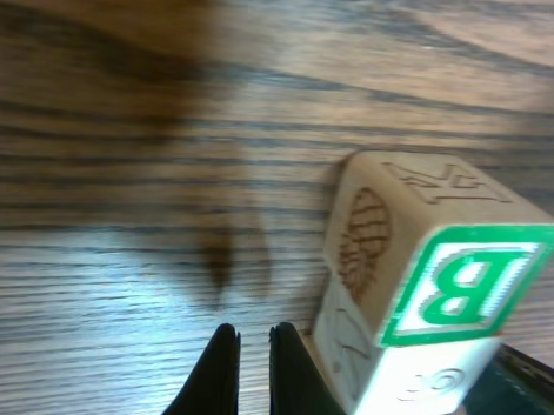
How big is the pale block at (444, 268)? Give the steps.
Physical size ≈ 4.2 cm
Opposite edges: (336, 196), (509, 311)
Size in the image = √((509 - 336)² + (311 - 196)²) = 208 px
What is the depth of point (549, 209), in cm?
11.0
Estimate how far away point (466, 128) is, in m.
0.088
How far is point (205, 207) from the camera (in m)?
0.085
